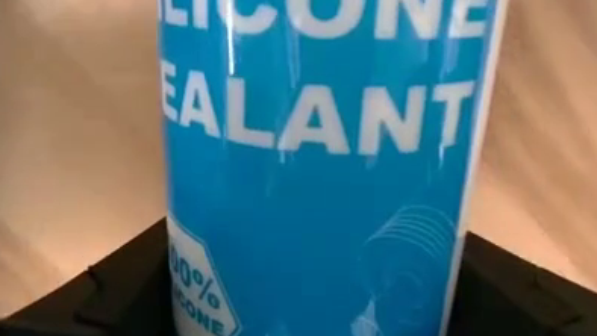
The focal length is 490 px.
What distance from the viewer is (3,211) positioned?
121mm

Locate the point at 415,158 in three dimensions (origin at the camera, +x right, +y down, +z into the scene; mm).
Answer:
(14, -1, 63)

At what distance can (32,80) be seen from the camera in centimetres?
10.8

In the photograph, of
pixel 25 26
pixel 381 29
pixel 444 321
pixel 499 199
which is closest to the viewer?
pixel 381 29

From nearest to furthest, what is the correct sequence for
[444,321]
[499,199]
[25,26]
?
[444,321]
[25,26]
[499,199]

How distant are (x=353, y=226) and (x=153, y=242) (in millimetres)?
39

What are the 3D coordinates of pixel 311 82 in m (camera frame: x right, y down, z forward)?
(0.001, -0.010, 0.055)

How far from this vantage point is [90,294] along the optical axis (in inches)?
2.57

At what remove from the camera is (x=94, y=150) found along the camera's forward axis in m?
0.116

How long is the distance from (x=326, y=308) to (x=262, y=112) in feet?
0.088

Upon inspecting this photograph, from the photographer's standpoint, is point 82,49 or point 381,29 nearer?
point 381,29

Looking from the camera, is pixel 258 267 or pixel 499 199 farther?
pixel 499 199

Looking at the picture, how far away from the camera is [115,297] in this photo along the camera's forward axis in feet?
0.212

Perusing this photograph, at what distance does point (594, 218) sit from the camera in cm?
13.1

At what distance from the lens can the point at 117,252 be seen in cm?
8.0

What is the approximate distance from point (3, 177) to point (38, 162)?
0.034 feet

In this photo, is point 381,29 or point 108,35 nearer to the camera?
point 381,29

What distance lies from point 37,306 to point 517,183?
4.31 inches

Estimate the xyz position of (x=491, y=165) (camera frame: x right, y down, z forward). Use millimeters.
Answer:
(47, -1, 124)

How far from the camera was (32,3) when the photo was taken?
102 millimetres

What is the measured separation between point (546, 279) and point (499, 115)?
0.178ft

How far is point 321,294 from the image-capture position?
64 millimetres

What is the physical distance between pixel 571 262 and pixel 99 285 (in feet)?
0.395
